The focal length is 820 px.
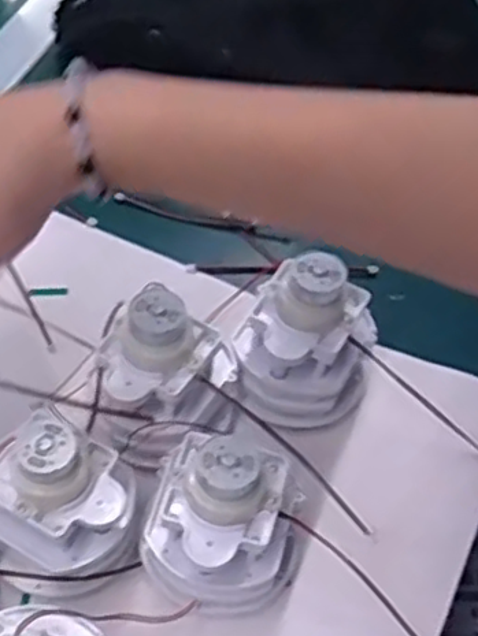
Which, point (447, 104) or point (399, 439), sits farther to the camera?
point (399, 439)

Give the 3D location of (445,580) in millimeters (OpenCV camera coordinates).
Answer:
(93, 118, 366)

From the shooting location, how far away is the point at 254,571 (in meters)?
0.329

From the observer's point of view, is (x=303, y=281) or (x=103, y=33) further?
(x=103, y=33)

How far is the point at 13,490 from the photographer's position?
1.021ft

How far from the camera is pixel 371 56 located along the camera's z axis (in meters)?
0.528

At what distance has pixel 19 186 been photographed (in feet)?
0.898

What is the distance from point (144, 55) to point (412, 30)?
6.34 inches

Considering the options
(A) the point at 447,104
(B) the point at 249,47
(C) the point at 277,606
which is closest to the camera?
(A) the point at 447,104

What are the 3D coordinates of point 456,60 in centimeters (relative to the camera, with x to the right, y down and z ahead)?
(12.9, -15.2, 52.6)

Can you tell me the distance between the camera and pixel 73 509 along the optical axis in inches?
12.25

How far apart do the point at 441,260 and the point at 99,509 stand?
0.514 feet

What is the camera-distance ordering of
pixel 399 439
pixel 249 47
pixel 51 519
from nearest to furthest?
1. pixel 51 519
2. pixel 399 439
3. pixel 249 47

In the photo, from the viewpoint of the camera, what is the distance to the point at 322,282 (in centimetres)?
36.5

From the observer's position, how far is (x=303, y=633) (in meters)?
0.346

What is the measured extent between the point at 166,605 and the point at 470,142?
0.741ft

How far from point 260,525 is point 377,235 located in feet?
0.387

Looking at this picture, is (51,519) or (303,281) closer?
(51,519)

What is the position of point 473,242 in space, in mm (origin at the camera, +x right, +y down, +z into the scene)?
(77, -24, 284)

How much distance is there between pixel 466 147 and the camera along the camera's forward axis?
10.73 inches

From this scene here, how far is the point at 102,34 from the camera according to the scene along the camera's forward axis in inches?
20.76

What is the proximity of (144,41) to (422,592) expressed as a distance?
14.07 inches

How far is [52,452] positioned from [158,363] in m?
0.069
